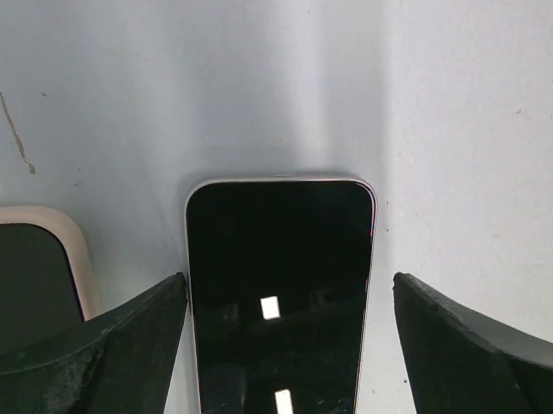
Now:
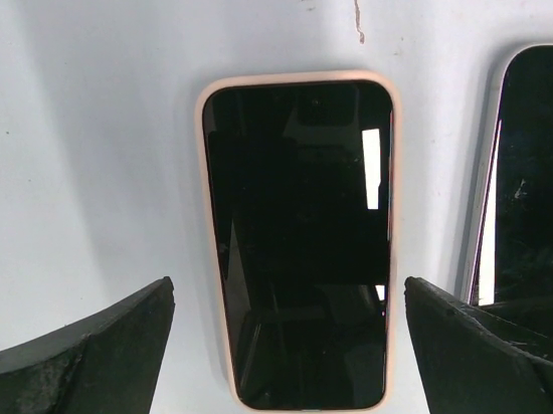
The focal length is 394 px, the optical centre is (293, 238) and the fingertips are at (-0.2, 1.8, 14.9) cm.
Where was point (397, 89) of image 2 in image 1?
[78, 224]
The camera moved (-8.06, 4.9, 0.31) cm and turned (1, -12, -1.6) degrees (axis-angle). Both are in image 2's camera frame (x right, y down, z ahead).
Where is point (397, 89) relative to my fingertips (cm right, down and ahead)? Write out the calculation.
Match in image 1: (78, 224)
Lens distortion: small
With the camera's turn undone = (78, 224) rotated by (-1, 12, 1.6) degrees = (176, 227)
Parallax in x = 176 − 397 = -221 px
Pixels from centre = 176 − 293 = -117 px
Depth = (focal length × move right − pixels from centre × move ahead) ÷ parallax = (394 × (-8.06) − (-117) × 0.31) ÷ (-221) = (-3175.64 − (-36.27)) ÷ (-221) = -3139.37 ÷ (-221) = 14.2 cm
Right of the camera = (x − centre x) × depth ÷ focal length = (397 − 293) × 14.2 ÷ 394 = 3.7 cm
Down from the camera = (y − centre y) × depth ÷ focal length = (89 − 238) × 14.2 ÷ 394 = -5.4 cm
From the fingertips = (right, down, depth) − fingertips = (3.7, -5.4, 14.2) − (-0.2, 1.8, 14.9) = (3.9, -7.2, -0.7) cm
Between the fingers? no
